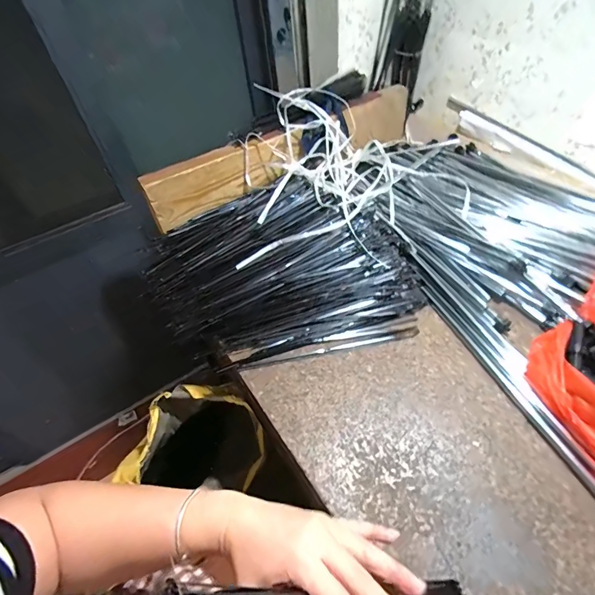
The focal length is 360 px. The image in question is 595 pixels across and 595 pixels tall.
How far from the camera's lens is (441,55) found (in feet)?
2.369

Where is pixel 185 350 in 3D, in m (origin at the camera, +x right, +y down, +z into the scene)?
(-0.156, 0.074, 0.506)

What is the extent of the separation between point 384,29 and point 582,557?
84.2cm

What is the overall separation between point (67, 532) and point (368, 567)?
0.244m

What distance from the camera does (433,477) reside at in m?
0.381

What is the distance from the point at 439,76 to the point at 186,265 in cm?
65.0

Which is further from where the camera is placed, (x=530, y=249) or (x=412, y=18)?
(x=412, y=18)

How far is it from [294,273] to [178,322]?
0.179 meters

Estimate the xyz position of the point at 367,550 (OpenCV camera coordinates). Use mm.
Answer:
(53, 194, 278)

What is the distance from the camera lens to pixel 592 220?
1.880ft

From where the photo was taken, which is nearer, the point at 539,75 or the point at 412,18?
the point at 539,75

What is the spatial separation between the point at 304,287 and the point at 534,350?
0.296 meters

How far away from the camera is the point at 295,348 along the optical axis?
50.5cm

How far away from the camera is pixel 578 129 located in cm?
59.7

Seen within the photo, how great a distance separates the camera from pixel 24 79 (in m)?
0.552

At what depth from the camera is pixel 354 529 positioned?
29.5 cm

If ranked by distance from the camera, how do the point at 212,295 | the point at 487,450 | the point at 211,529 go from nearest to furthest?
the point at 211,529
the point at 487,450
the point at 212,295

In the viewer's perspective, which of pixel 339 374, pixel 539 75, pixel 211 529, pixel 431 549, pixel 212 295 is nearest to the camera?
pixel 211 529

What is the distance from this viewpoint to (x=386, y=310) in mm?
520

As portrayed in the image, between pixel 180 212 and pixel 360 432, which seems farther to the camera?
pixel 180 212

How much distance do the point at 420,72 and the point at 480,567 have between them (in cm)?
84.5

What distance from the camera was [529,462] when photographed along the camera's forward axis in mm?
381

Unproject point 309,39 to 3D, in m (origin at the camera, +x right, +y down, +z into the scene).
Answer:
(0.020, -0.449, 0.632)
